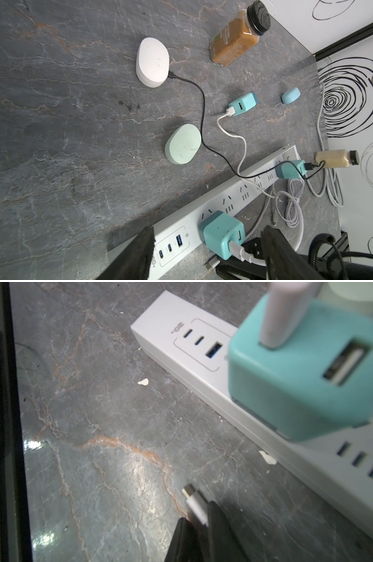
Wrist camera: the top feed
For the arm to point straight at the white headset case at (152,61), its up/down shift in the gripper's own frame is 8 centimeters up.
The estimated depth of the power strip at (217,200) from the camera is 23 centimeters.
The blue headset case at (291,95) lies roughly 44 centimeters from the fingertips.
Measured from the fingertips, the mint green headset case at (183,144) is 13 centimeters away.
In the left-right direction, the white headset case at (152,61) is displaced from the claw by 7 centimeters left.
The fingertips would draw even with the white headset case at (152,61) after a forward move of 17 centimeters.
